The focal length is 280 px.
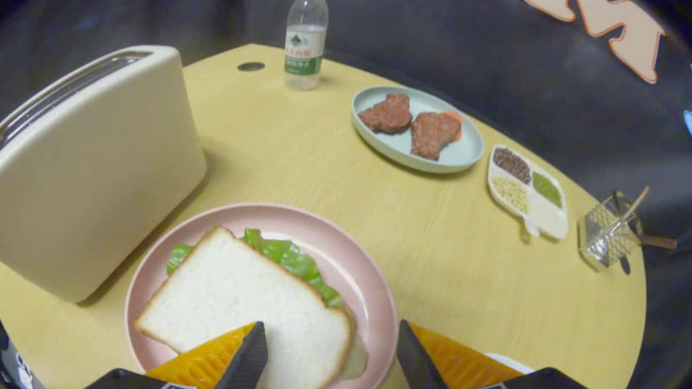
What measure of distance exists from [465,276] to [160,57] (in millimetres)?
353

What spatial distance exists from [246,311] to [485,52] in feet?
2.23

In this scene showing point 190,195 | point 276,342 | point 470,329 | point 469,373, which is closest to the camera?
point 469,373

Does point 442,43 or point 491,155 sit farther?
point 442,43

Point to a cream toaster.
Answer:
(82,161)

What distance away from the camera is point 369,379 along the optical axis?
15.1 cm

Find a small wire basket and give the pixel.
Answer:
(608, 233)

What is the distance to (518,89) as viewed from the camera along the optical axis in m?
0.50

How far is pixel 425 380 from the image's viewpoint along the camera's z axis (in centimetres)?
8.5

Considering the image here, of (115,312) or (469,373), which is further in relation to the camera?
(115,312)

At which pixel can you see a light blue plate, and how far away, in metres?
(463,153), 0.389 metres

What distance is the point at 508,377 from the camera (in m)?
0.07

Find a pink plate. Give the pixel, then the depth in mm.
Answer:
[353, 263], 215 mm

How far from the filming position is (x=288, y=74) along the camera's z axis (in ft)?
1.35

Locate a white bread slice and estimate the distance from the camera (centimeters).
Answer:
(243, 305), 15.9 centimeters

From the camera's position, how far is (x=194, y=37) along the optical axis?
1.795ft

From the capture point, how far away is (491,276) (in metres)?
0.26

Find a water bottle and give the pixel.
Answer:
[306, 35]

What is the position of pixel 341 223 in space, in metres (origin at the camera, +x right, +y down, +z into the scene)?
(-0.005, 0.033, 0.274)

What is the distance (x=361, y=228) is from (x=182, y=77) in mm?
229

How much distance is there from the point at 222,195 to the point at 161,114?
124mm

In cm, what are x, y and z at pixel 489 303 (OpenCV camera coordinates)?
(15.0, 12.5, 24.0)

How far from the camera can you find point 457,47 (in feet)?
1.69
